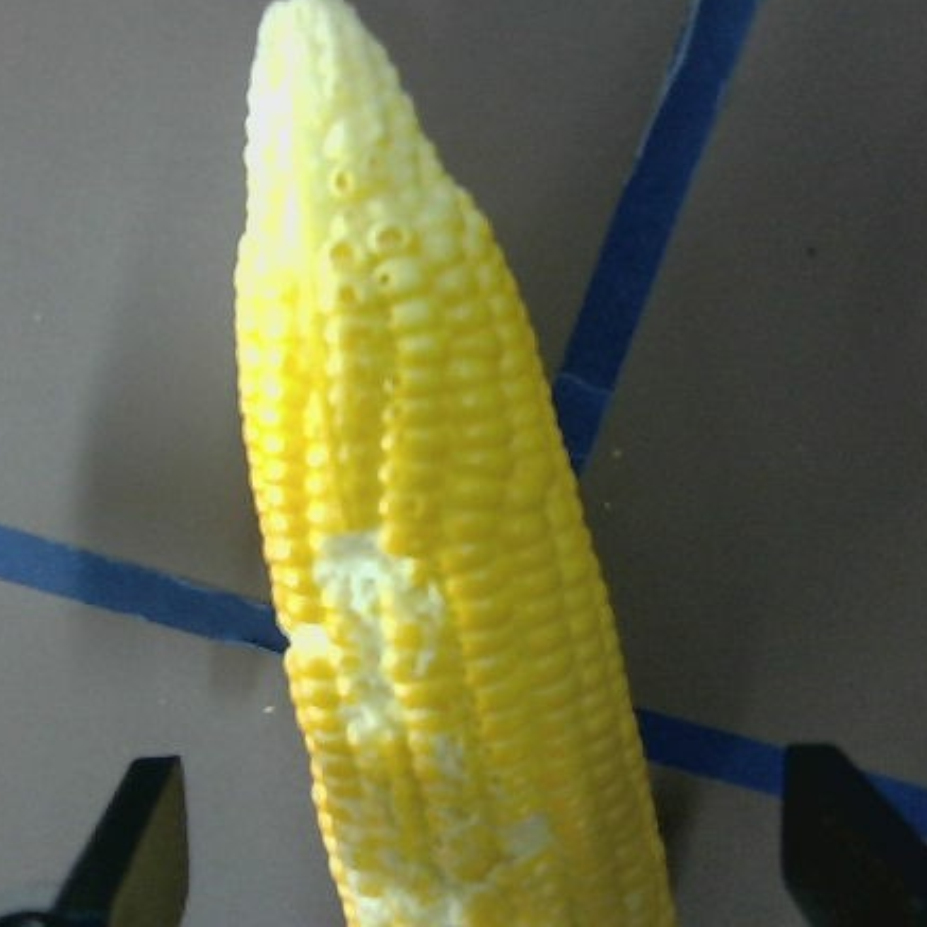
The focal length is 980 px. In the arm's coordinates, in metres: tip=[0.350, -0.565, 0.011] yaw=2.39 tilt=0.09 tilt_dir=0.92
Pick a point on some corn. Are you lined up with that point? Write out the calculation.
Corn: pixel (425, 607)
Spot straight below the gripper: (476, 774)
Gap right in the picture ~ -0.009 m
Gap up in the picture ~ 0.038 m
Picture right, in the arm's axes = (cos(yaw), sin(yaw)) = (cos(2.39), sin(2.39)) = (-0.731, 0.683)
Picture up, in the arm's axes = (-sin(yaw), cos(yaw)) = (-0.683, -0.731)
Move = gap right * picture right + gap up * picture up = -0.009 * (-0.731, 0.683) + 0.038 * (-0.683, -0.731) = (-0.019, -0.034) m
Goal = tip + move = (0.350, -0.565) + (-0.019, -0.034) = (0.331, -0.599) m
Distance to move = sqrt((-0.019)**2 + (-0.034)**2) = 0.039 m
Lined up (within 0.02 m)? 0.039 >= 0.02, so no
